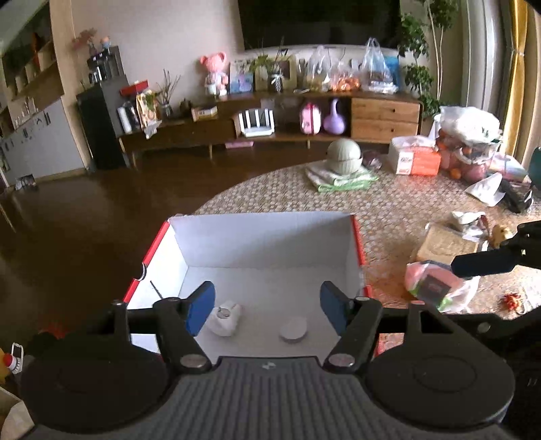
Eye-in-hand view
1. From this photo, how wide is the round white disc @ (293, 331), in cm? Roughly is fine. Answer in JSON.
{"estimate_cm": 4}
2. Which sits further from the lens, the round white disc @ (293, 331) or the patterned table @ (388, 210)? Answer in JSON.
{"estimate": "patterned table"}
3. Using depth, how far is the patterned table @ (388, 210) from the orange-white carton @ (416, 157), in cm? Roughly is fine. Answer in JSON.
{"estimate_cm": 20}
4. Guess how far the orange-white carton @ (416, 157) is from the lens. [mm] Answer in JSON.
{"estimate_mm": 560}
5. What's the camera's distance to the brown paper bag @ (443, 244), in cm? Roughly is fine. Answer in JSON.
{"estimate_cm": 36}
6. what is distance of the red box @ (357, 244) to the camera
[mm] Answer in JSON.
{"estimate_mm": 289}
